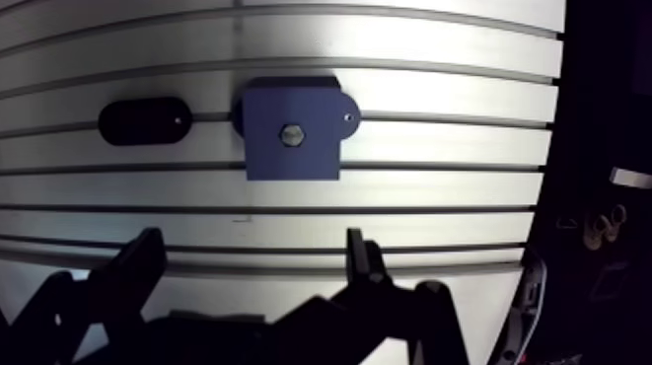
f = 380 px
Find the distance between point (41, 211) and the camera.
1. 382 mm
2. 251 mm
3. 164 mm
1
Find the distance between point (476, 278) and the camera.
1. 419 mm
2. 880 mm
1
Find the distance between point (248, 100) and the camera.
1. 446 mm
2. 275 mm
2
Find the distance between point (39, 190) and the camera.
1. 371 mm
2. 776 mm
1
Find the distance between point (359, 112) and the camera.
1. 669 mm
2. 1306 mm
3. 342 mm
3
Find the distance between point (132, 153) and the camera.
1. 193 mm
2. 667 mm
3. 359 mm
3
Checking: how far is point (136, 61) from my camera right now?
1. 321 mm
2. 177 mm
1
